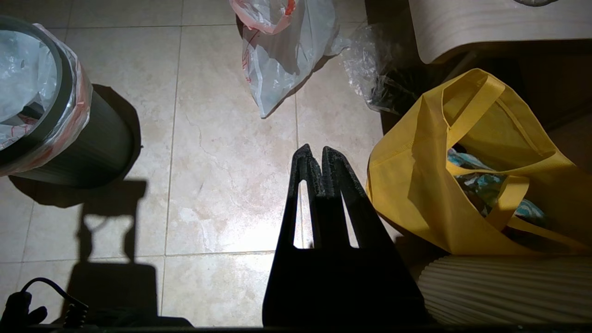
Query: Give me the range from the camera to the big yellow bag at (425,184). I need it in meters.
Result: 0.516m
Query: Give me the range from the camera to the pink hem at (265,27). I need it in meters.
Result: 0.608m
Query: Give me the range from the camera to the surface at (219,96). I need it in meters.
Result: 0.760m
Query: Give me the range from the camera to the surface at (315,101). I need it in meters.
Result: 0.761m
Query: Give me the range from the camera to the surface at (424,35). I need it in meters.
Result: 0.399m
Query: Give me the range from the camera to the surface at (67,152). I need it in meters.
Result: 0.512m
